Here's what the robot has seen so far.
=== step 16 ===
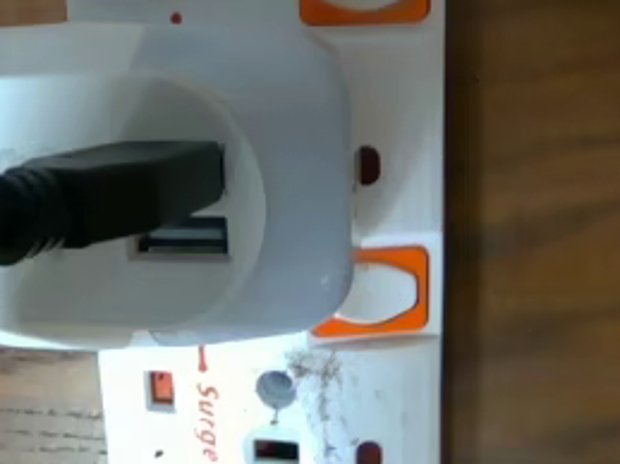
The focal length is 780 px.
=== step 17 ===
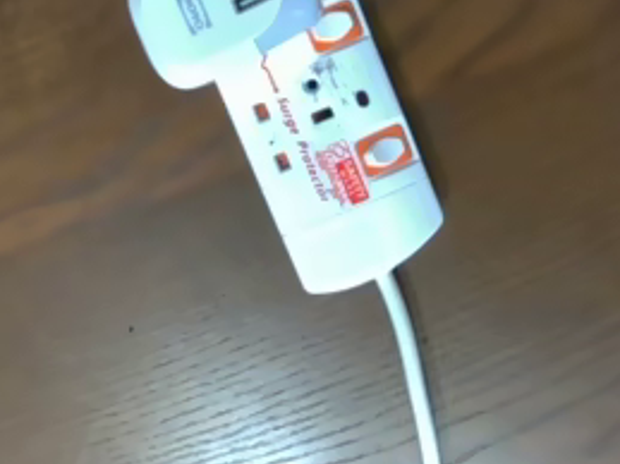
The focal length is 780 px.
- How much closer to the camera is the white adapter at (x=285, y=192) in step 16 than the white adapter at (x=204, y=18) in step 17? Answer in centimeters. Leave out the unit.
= 18
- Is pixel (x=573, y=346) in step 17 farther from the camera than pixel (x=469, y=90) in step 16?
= Yes.
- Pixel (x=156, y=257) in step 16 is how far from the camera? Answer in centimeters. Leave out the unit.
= 10
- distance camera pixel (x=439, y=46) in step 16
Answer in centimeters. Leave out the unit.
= 13
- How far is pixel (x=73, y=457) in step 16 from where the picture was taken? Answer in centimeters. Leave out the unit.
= 18
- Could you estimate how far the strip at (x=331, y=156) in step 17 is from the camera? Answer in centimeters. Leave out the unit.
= 32
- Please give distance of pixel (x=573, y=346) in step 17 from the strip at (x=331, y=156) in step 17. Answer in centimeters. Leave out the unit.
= 14
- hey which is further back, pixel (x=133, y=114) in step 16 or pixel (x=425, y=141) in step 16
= pixel (x=425, y=141) in step 16
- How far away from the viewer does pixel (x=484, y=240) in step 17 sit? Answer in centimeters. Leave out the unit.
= 35
